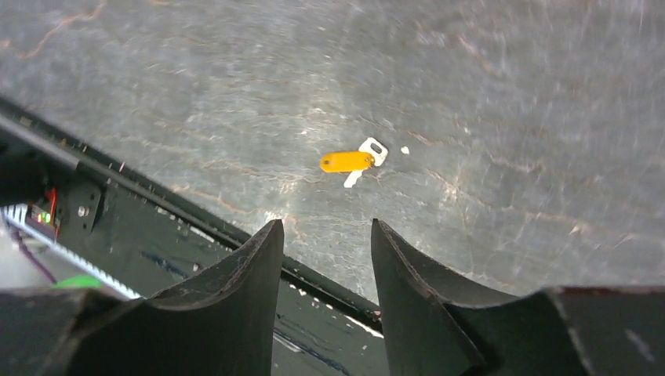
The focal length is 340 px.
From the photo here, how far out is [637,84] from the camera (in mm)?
260

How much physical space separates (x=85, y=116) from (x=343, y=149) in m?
0.313

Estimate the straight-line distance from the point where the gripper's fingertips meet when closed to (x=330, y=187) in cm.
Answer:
18.5

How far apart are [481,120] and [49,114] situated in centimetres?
48.8

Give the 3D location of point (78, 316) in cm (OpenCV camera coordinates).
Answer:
(-2.5, 1.2, 3.3)

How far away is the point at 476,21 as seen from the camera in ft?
0.921

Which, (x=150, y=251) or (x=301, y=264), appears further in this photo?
(x=150, y=251)

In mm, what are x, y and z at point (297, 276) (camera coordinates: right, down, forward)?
(-35, 93, 358)

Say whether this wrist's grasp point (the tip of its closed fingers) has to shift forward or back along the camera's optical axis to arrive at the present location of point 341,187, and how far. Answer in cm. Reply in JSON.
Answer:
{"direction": "forward", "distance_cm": 18.1}

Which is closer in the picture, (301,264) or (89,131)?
(301,264)

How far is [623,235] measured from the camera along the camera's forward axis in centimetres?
27.7

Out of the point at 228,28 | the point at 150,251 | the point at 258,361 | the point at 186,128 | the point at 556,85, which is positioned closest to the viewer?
the point at 258,361

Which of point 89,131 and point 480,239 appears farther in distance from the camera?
point 89,131

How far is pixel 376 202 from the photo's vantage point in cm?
32.4

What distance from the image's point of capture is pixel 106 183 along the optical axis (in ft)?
1.310

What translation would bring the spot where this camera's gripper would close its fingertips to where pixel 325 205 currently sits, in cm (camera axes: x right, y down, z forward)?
(-0.4, -0.1, 18.8)

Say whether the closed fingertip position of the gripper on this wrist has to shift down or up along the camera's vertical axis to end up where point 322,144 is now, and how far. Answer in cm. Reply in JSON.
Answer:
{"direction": "up", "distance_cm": 6.0}

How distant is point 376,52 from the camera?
304 mm

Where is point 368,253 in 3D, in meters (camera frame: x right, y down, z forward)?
(0.037, 0.064, 0.333)

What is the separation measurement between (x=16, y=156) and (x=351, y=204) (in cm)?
40.6

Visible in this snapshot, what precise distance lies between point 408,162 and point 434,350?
0.856 ft

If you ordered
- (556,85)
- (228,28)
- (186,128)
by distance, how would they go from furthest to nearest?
(186,128)
(228,28)
(556,85)

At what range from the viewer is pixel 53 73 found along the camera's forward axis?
396 mm

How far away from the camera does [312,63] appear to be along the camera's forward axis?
0.319m

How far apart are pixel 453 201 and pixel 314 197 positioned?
131 millimetres

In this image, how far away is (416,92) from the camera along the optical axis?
0.300 m

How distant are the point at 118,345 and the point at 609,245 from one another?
35.5 centimetres
